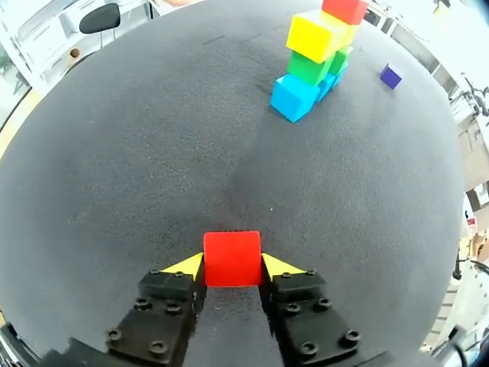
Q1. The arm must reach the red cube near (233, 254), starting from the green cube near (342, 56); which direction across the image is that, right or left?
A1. Left.

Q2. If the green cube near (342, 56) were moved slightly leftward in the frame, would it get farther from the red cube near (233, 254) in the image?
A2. No.

